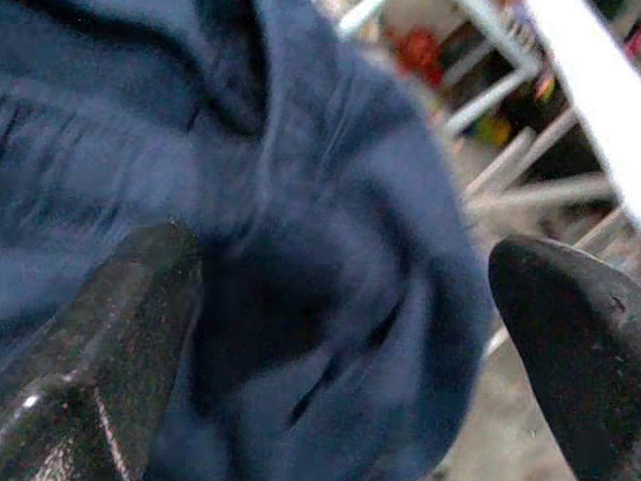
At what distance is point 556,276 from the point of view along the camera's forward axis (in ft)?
0.264

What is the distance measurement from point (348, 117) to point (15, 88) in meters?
0.081

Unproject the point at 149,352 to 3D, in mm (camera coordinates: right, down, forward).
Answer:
(-26, 17, 72)

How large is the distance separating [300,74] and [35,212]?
0.074 meters

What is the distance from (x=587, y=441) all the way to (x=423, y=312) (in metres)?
0.054

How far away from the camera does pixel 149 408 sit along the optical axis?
7.4cm

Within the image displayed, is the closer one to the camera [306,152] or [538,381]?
[538,381]

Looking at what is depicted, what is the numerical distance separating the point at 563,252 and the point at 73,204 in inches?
4.09

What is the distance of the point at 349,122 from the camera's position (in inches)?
5.04

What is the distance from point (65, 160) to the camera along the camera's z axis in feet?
0.343

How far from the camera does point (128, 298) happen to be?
0.068m

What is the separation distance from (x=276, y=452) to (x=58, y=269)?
7.2cm

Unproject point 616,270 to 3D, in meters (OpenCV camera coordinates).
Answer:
(0.050, 0.005, 0.079)

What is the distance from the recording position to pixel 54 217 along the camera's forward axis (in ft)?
0.350

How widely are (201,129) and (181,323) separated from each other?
0.061 m

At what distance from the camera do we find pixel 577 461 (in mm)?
76

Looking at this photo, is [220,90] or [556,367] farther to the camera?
[220,90]

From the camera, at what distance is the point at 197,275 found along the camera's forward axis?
94 mm

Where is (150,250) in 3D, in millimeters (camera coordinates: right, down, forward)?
(-29, 2, 79)

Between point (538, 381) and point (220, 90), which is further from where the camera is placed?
point (220, 90)

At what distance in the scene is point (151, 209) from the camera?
107 millimetres
